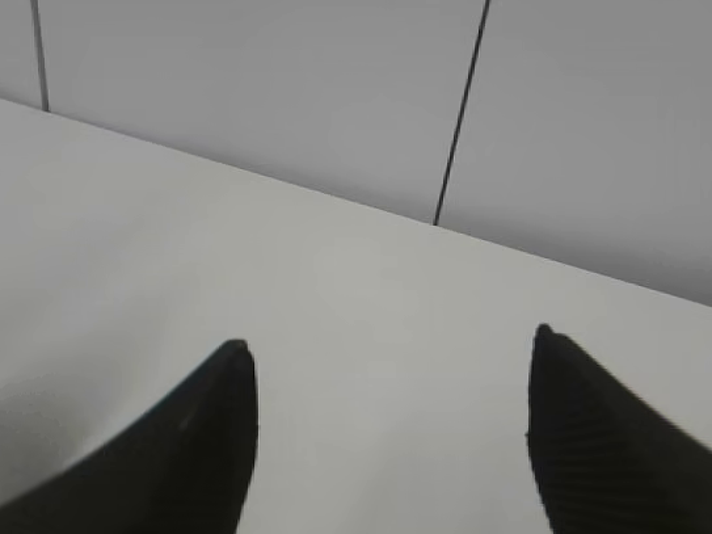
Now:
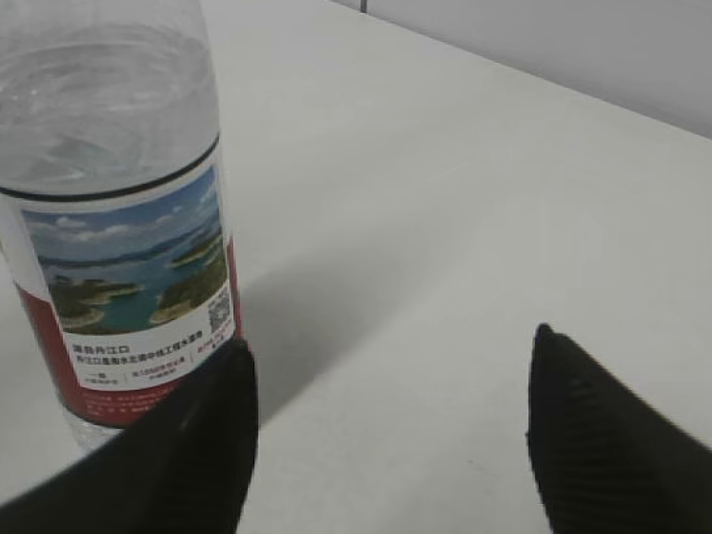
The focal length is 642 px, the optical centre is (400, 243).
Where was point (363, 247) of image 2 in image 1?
[72, 357]
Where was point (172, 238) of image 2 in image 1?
out of view
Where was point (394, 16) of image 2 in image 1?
[81, 113]
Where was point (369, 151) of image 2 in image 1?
[68, 261]
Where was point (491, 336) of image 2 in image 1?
hidden
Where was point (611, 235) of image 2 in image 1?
[289, 304]
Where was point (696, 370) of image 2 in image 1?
[350, 400]
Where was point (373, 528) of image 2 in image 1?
out of view
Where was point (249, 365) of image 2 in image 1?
on the gripper
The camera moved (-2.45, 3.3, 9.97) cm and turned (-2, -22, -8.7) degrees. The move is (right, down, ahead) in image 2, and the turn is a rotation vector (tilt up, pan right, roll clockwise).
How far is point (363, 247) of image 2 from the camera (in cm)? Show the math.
Same point in image 1: (72, 357)
Lens distortion: small
Without the rotation = (72, 357) rotated by (2, 22, 8.7) degrees = (333, 295)
Disparity in y = 295 - 247 = 48 px
Pixels from centre = 295 - 243 = 52 px
Depth = (focal length * move down - pixels from centre * move ahead) / disparity = (642 * 3.3 - 52 * 9.97) / 48 = (2118.6 - 518.44) / 48 = 1600.16 / 48 = 33.3 cm
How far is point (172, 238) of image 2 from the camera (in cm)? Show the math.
Same point in image 1: out of view, so can't triangulate
Depth ~ 17.0 cm
